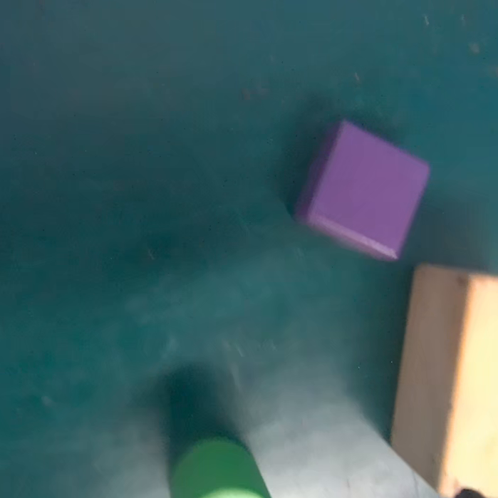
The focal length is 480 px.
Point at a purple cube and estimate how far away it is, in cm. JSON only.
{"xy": [365, 186], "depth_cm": 13.7}
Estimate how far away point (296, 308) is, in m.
0.152
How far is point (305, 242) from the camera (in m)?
0.152
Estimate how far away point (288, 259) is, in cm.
15.1
